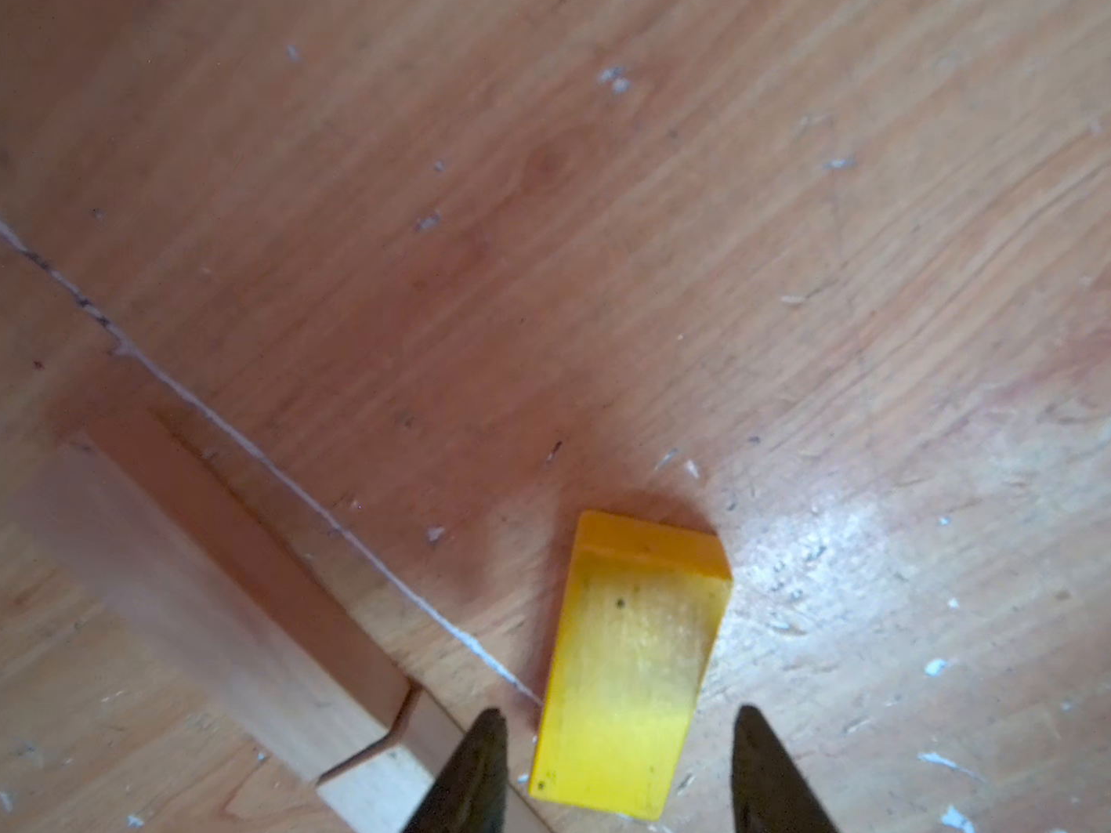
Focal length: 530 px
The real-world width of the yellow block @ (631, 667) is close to 1 in.
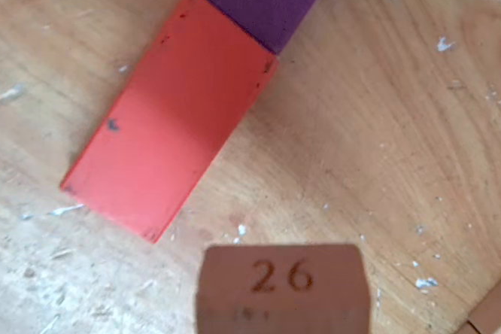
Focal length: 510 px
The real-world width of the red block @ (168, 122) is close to 1 in.
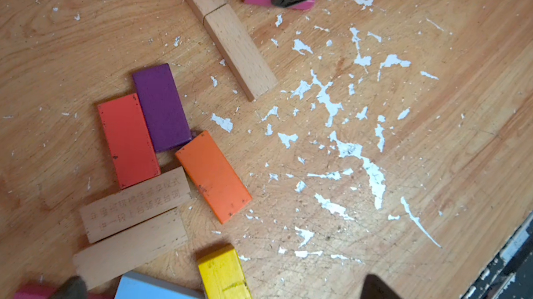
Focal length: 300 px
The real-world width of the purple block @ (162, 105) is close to 1 in.
